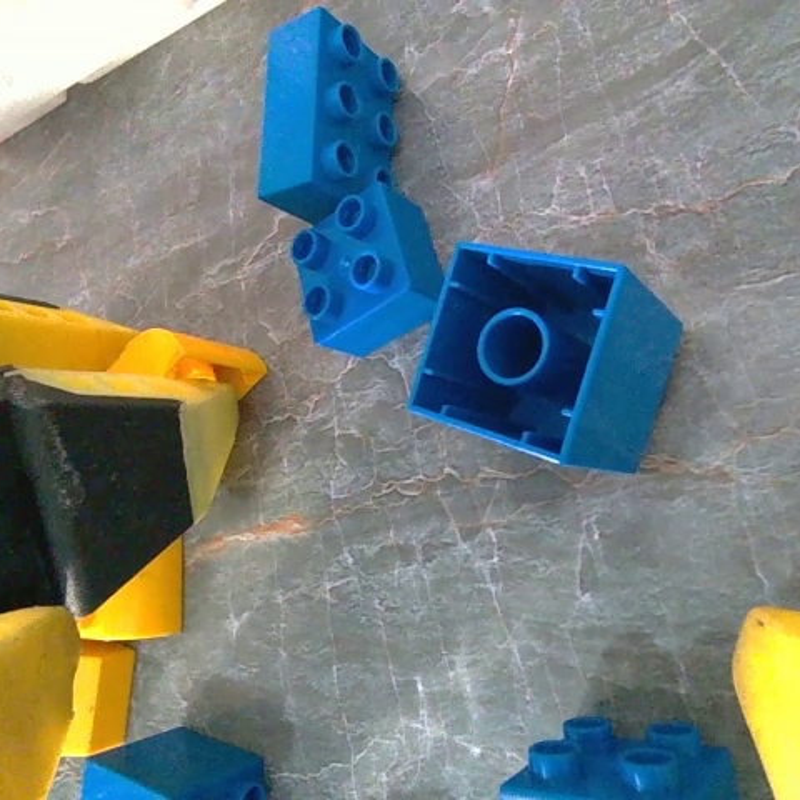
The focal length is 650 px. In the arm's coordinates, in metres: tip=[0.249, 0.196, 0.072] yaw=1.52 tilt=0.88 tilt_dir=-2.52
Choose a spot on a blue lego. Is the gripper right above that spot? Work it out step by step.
Blue lego: pixel (550, 349)
Where the gripper would land: (570, 601)
Offset right in the picture ≈ 0.017 m, after correcting for the viewing angle (in raw pixels, the point is left of the landing spot)
Offset up in the picture ≈ 0.044 m
Picture right, in the arm's axes = (cos(yaw), sin(yaw)) = (cos(1.52), sin(1.52)) = (0.051, 0.999)
Picture up, in the arm's axes = (-sin(yaw), cos(yaw)) = (-0.999, 0.051)
Move = offset right * picture right + offset up * picture up = 0.017 * (0.051, 0.999) + 0.044 * (-0.999, 0.051) = (-0.043, 0.019) m
Goal = tip + move = (0.249, 0.196) + (-0.043, 0.019) = (0.206, 0.215) m
Length of the move = sqrt((-0.043)^2 + 0.019^2) = 0.047 m
Lined up (within 0.02 m)? 0.047 >= 0.02, so no
